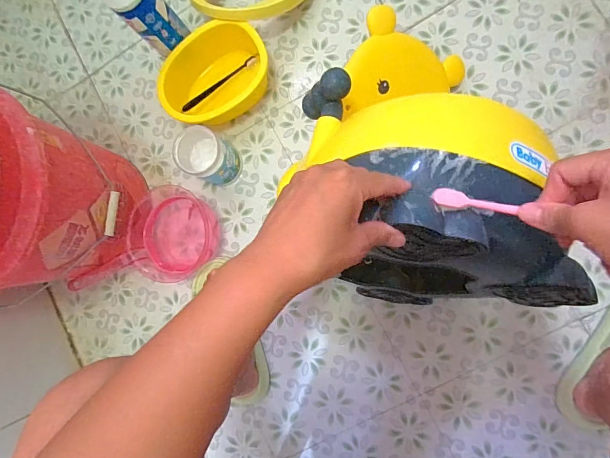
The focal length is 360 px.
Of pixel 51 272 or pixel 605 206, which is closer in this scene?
pixel 605 206

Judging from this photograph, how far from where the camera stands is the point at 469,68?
2.228ft

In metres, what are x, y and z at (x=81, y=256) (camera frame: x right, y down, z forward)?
(-0.372, 0.047, 0.603)

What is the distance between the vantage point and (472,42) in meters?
0.677

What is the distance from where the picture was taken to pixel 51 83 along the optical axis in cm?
82.5

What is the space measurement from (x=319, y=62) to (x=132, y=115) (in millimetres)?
414

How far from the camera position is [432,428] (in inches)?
25.75

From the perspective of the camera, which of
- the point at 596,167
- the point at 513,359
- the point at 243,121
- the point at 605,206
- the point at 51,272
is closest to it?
the point at 605,206

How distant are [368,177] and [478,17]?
0.625m

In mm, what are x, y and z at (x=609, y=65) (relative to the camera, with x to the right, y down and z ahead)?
(538, -288, 640)

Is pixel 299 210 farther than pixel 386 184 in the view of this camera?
No

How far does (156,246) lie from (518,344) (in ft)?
2.283

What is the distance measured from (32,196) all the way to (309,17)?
0.590 m

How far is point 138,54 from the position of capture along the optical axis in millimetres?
784

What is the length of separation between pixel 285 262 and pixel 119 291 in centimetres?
67.6

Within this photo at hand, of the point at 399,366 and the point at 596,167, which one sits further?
the point at 399,366

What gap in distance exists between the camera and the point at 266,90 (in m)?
0.732

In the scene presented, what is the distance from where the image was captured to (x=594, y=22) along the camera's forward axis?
0.651 metres

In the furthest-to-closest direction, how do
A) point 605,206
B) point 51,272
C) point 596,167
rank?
point 51,272
point 596,167
point 605,206

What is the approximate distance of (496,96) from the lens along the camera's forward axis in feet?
2.177

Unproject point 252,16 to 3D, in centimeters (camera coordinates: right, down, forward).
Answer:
(-9.9, -39.9, 68.0)

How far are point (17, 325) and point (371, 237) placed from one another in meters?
0.690

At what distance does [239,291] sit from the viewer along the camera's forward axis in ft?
0.732
